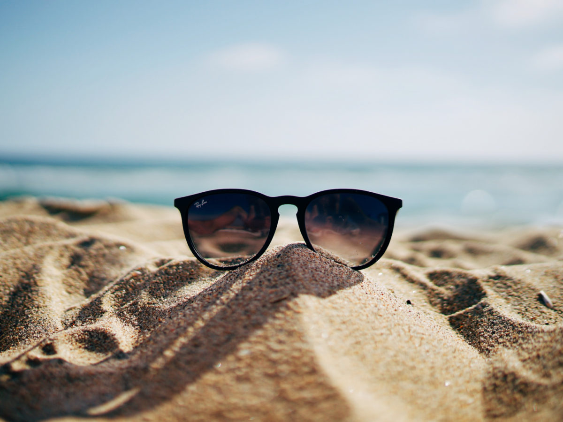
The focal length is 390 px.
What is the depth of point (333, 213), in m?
0.242
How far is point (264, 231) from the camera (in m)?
0.245
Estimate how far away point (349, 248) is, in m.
0.244
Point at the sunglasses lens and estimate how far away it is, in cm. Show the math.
Location: (347, 226)
Opposite edges: (305, 216), (386, 234)
Span in pixels = √((386 - 305)² + (234 - 216)²) = 83 px
Physical span ≈ 5.2 cm
Depth = focal length × physical span / span in pixels = 390 × 5.2 / 83 = 24.4 cm
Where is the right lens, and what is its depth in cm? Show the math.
Location: (228, 227)
Opposite edges: (188, 231), (270, 222)
Span in pixels = √((270 - 188)² + (231 - 222)²) = 82 px
Physical span ≈ 5.3 cm
Depth = focal length × physical span / span in pixels = 390 × 5.3 / 82 = 25.2 cm
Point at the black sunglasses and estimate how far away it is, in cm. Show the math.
Location: (258, 217)
Opposite edges: (182, 224), (393, 222)
Span in pixels = √((393 - 182)² + (224 - 222)²) = 211 px
Physical span ≈ 13.3 cm
Depth = focal length × physical span / span in pixels = 390 × 13.3 / 211 = 24.6 cm
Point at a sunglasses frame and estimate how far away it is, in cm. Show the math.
Location: (275, 217)
Opposite edges: (182, 219), (395, 214)
Span in pixels = √((395 - 182)² + (219 - 214)²) = 213 px
Physical span ≈ 13.2 cm
Depth = focal length × physical span / span in pixels = 390 × 13.2 / 213 = 24.2 cm
